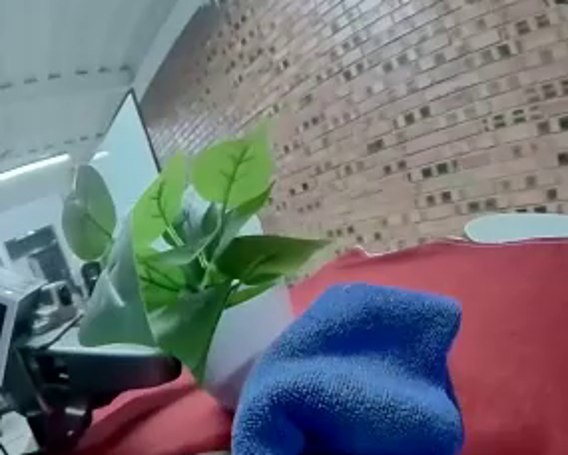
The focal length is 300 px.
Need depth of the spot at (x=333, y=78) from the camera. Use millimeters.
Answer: ~1664 millimeters
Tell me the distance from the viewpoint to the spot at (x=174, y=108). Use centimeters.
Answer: ~285.8 centimeters
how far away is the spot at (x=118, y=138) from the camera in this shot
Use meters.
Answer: ~1.799 meters
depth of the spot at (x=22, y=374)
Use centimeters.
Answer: ~16.2 centimeters
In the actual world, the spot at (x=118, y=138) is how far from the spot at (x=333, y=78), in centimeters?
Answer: ~131.9 centimeters
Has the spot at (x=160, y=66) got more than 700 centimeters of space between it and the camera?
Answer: No
